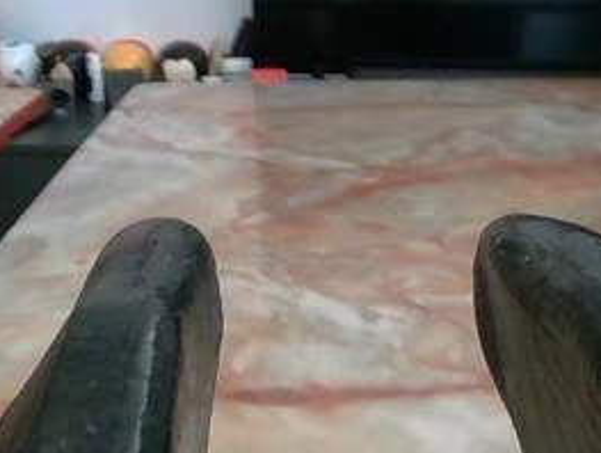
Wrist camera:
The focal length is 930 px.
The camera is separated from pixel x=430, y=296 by 52 cm.
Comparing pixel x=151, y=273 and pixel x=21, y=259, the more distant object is pixel x=21, y=259.
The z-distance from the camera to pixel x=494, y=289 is 10 cm.
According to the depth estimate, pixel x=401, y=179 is 74 cm from the camera.
